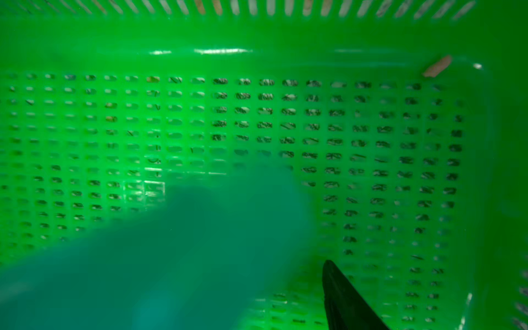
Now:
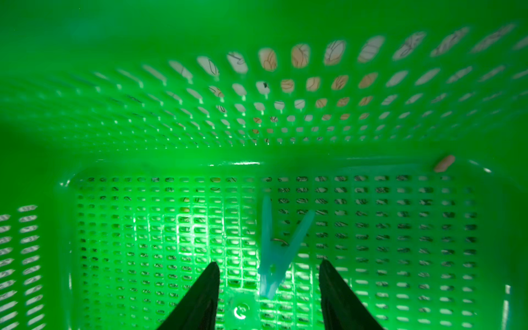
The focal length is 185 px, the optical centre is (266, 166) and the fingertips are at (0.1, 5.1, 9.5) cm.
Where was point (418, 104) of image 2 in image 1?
out of view
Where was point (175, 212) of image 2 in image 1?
[97, 124]
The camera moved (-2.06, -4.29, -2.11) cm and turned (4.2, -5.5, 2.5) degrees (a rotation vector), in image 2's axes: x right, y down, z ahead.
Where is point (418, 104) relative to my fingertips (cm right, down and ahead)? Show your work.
In image 1: out of view, so can't triangulate
Depth by eye ≈ 7.5 cm
Right of the camera = (x − centre x) × depth ÷ focal length = (418 − 266) × 7.5 ÷ 185 = 6.2 cm
Down from the camera = (y − centre y) × depth ÷ focal length = (104 − 166) × 7.5 ÷ 185 = -2.5 cm
From the fingertips = (right, down, depth) − fingertips = (6.2, -2.5, 7.5) − (0.1, 5.1, 9.5) = (6.1, -7.6, -2.0) cm
Is that point where the fingertips would close? no
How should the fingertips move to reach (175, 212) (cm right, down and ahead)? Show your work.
In image 1: (97, 124)
Lens distortion: small, but non-square pixels can throw off triangulation
Depth by eye ≈ 13.9 cm
Right of the camera ≈ -6.8 cm
Down from the camera ≈ 3.3 cm
From the fingertips = (right, down, depth) − fingertips = (-6.8, 3.3, 13.9) − (0.1, 5.1, 9.5) = (-6.9, -1.8, 4.4) cm
Is that point where the fingertips would close? no
